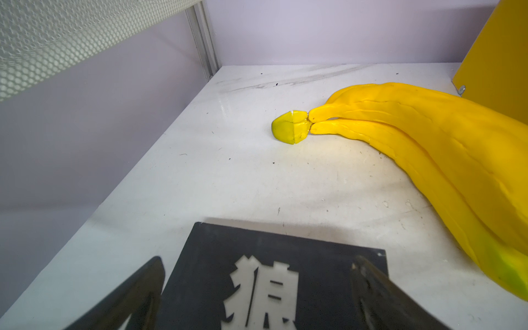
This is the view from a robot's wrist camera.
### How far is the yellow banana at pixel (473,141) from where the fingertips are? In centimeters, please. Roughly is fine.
15 cm.

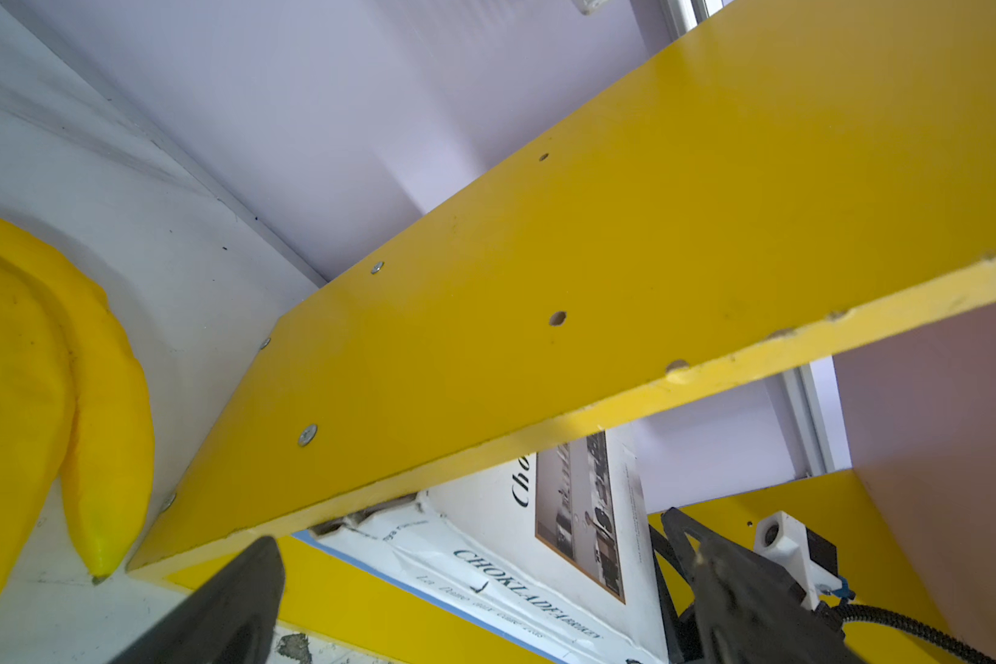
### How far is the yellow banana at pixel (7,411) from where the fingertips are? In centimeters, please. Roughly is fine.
21 cm.

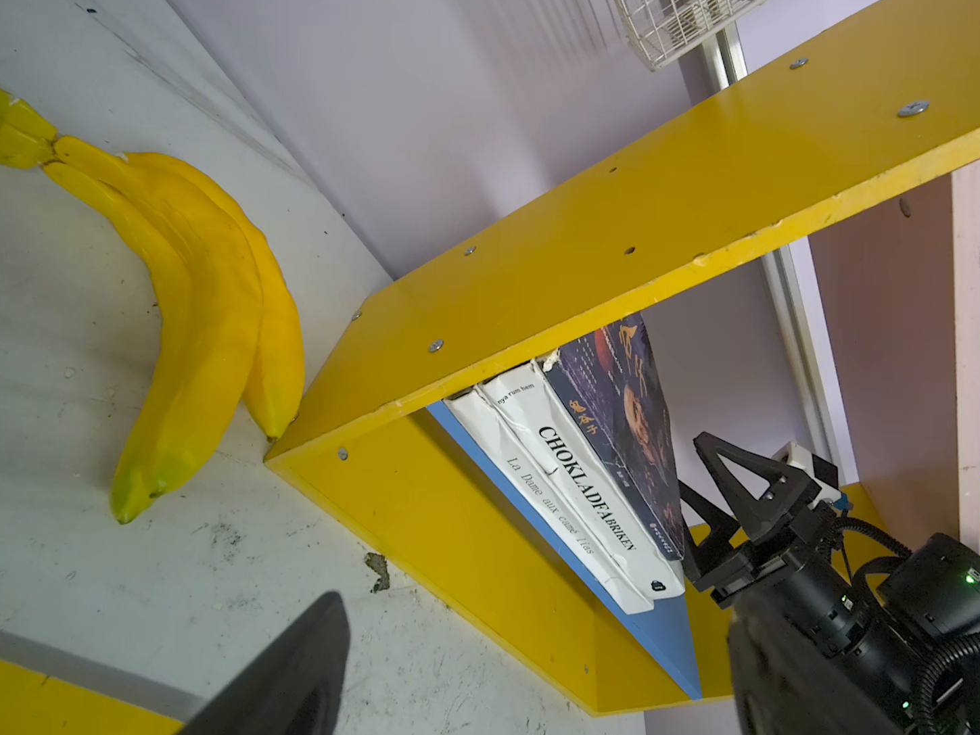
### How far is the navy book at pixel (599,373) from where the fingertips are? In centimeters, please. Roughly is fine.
20 cm.

